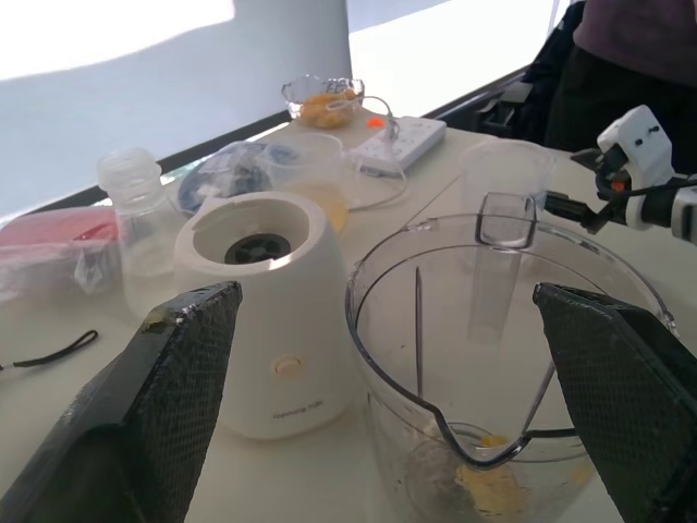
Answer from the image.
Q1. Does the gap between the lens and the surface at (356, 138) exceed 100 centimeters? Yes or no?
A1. No

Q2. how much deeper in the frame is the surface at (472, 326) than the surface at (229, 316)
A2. Roughly 16.9 centimeters.

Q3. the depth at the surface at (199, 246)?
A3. Close to 28.4 centimeters.

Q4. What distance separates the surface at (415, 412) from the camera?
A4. 14.1 centimeters from the camera.

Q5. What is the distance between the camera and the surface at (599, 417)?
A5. Somewhere near 7.7 centimeters.

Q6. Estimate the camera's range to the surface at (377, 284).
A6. About 21.4 centimeters from the camera.

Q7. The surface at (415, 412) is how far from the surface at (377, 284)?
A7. About 8.3 centimeters.

